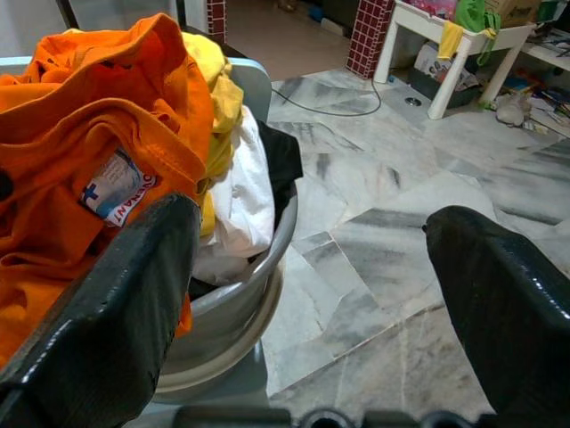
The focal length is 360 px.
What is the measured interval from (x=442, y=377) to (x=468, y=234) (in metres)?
0.941

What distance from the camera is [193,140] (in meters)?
0.277

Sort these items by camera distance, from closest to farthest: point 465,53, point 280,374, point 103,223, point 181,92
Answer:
point 103,223
point 181,92
point 280,374
point 465,53

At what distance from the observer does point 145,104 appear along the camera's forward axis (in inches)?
10.31

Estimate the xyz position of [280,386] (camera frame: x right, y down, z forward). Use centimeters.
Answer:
(-1.1, 39.8, 81.6)

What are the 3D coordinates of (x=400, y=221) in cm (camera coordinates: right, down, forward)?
(38.8, 2.8, 119.9)

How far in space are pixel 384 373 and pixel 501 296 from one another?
2.927 ft

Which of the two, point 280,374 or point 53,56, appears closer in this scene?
point 53,56

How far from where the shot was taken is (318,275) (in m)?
1.023

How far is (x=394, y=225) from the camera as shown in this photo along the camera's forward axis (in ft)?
3.895

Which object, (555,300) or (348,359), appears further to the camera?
(348,359)

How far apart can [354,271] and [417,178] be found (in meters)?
0.537

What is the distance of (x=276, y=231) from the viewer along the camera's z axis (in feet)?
1.181

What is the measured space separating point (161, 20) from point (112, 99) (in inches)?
3.57

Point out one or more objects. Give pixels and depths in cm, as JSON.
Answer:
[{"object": "basket", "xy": [258, 268], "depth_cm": 32.8}]

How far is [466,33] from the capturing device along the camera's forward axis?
1.457 metres

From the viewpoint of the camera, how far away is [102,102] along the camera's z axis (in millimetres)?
205

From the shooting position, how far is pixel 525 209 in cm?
130.4
